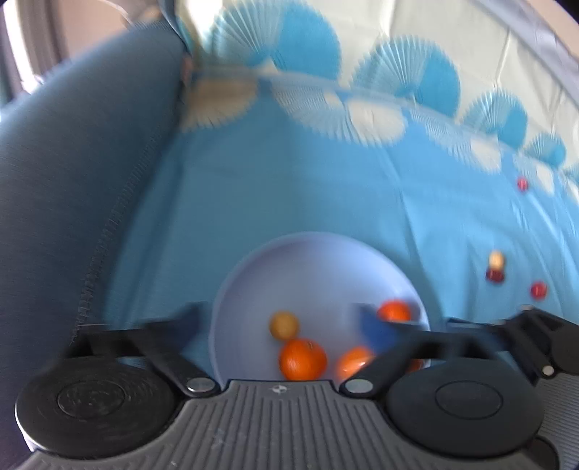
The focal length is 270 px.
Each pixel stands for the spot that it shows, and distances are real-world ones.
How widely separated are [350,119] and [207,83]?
26.8 cm

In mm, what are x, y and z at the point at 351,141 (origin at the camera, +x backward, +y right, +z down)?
(-405, 113, -162)

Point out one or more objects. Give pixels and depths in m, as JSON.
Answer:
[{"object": "pale lilac plate", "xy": [311, 260], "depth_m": 0.259}, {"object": "orange", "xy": [302, 359], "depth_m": 0.186}, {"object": "small golden-brown fruit", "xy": [284, 325], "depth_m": 0.219}]

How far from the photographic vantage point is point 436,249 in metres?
0.303

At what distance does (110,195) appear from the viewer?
223mm

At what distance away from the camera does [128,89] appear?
24.4 cm

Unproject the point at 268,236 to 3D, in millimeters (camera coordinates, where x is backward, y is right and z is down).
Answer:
(-281, -14, -5)

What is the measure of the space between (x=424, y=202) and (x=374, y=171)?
87mm

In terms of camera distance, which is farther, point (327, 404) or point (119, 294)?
point (119, 294)

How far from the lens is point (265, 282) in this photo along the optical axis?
0.241m

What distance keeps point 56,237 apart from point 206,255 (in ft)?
0.469

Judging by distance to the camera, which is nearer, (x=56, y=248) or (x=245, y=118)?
(x=56, y=248)

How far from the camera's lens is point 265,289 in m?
0.238

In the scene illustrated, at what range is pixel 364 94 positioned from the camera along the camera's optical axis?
0.465 meters

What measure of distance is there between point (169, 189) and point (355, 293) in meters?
0.238

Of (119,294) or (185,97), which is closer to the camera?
(119,294)

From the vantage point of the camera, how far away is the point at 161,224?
267 mm

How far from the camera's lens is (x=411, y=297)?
237mm
